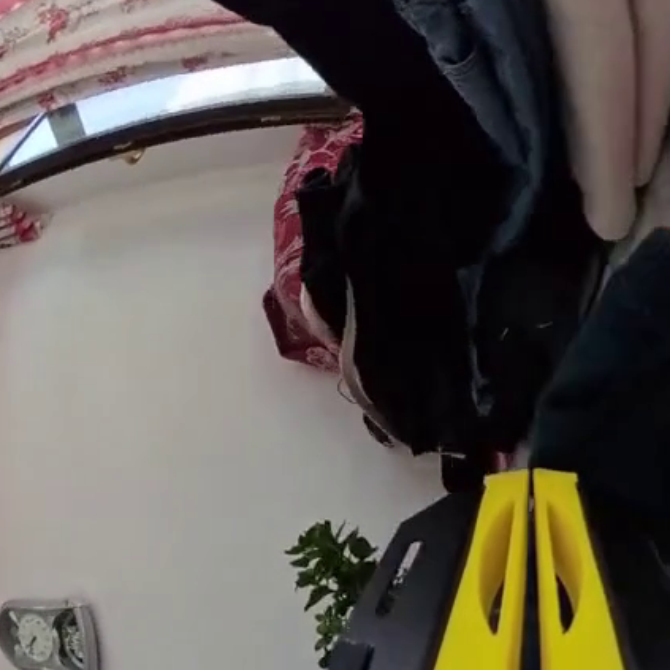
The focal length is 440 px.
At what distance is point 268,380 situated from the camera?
185.7 centimetres

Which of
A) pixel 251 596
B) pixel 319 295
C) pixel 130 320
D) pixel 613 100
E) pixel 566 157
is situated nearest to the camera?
pixel 613 100

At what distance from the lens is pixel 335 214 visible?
0.525 metres

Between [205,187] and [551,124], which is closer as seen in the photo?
[551,124]

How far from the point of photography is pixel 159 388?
6.378ft

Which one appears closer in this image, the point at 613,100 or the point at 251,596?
the point at 613,100

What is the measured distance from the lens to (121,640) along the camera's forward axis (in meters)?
1.552

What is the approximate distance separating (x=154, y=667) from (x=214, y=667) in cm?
29.1

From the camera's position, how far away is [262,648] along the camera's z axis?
4.712 feet

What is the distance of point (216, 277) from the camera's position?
6.948 feet

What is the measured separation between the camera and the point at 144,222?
2353 millimetres

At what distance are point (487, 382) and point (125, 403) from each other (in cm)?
177.7

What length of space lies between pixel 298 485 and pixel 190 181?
66.64 inches

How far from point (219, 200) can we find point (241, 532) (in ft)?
5.160

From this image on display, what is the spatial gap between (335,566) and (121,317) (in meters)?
1.653

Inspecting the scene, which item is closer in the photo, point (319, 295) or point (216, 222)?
point (319, 295)

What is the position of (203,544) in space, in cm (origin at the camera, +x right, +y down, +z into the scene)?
(-56.1, 75.8, 164.2)

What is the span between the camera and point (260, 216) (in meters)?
2.222

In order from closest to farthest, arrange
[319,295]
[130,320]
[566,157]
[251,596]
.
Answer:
[566,157] → [319,295] → [251,596] → [130,320]

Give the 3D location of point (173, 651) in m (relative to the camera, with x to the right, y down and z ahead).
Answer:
(-0.757, 1.157, 1.496)

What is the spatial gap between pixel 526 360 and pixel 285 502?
4.365 ft

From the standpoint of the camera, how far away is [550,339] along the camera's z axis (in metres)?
0.501

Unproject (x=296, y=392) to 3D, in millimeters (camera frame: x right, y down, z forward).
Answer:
(-153, 218, 1814)
